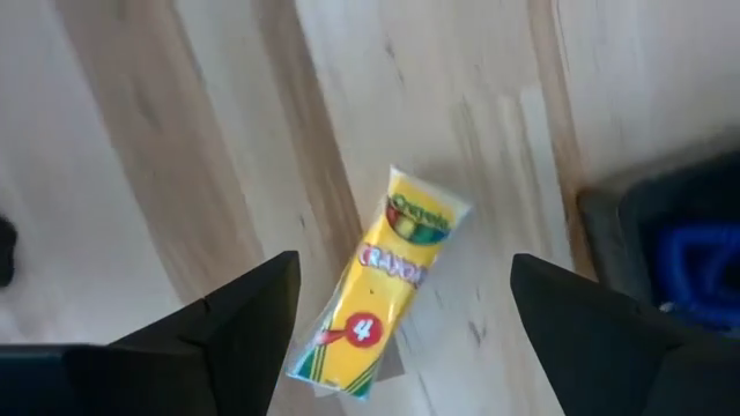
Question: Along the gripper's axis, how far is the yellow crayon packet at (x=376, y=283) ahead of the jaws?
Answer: 2.8 cm

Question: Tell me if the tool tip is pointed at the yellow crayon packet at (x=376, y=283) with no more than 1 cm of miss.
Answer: no

